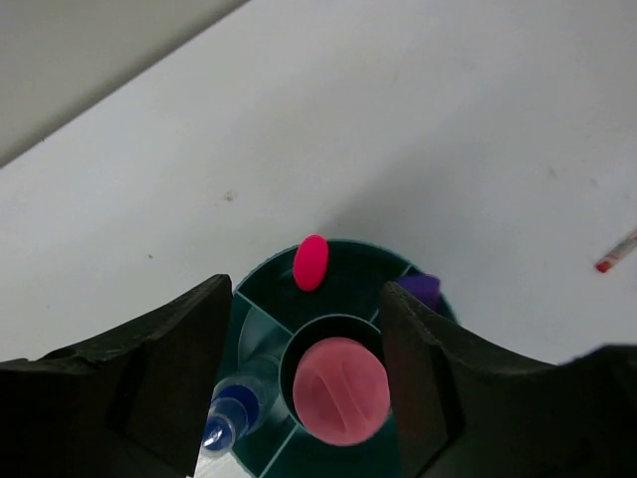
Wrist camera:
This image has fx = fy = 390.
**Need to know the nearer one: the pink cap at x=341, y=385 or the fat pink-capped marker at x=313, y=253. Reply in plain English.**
The pink cap is closer.

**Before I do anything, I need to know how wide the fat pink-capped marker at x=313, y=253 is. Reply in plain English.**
About 1.8 cm across.

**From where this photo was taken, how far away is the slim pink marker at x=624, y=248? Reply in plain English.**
32.4 cm.

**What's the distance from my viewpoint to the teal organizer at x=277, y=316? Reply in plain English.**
Around 22.5 cm.

